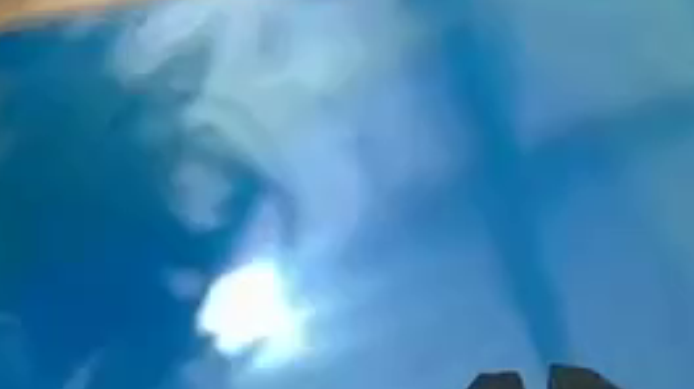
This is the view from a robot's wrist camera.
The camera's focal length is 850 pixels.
Is the point at (540, 164) at less than 69 mm from the camera? No
Give me the depth of the point at (600, 303). Use mm. Answer in a sentence. The camera is separated from the point at (600, 303) by 150 mm.
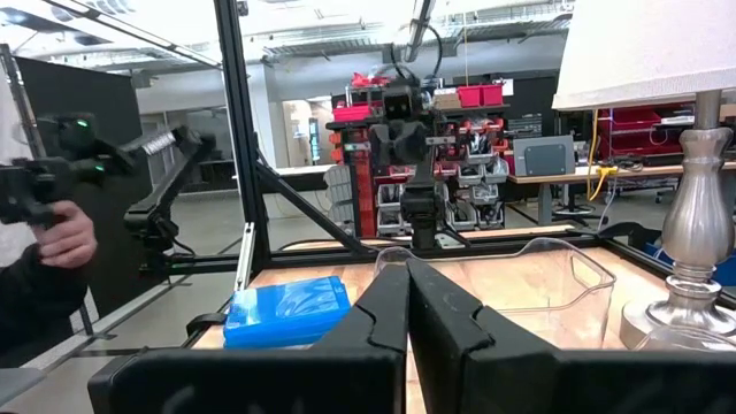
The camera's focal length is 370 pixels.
Is the point at (366, 298) at less than 110 mm from the camera? Yes
Give me the depth of the point at (189, 75). Use mm. Answer in a sentence. The camera is separated from the point at (189, 75) by 5235 mm.
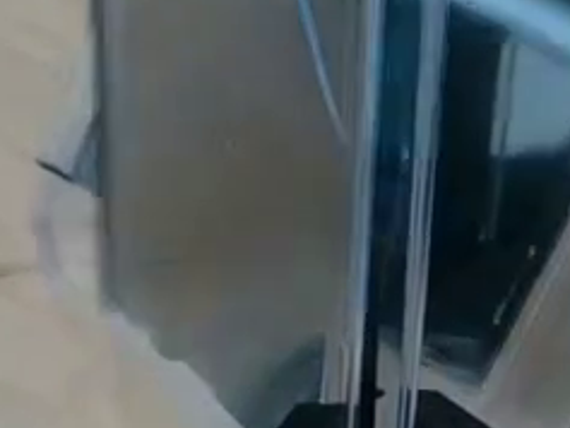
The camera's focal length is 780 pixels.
Is the point at (27, 15) at less than 330 mm from the camera? Yes
Give me the depth of the point at (116, 85). Use mm. Answer in a sentence. The camera is separated from the point at (116, 85) by 240 mm.
